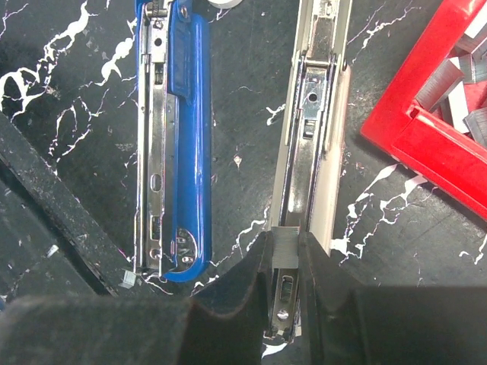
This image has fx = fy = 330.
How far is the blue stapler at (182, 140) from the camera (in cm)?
17.9
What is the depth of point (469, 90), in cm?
16.5
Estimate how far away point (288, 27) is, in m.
0.179
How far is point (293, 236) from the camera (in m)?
0.140
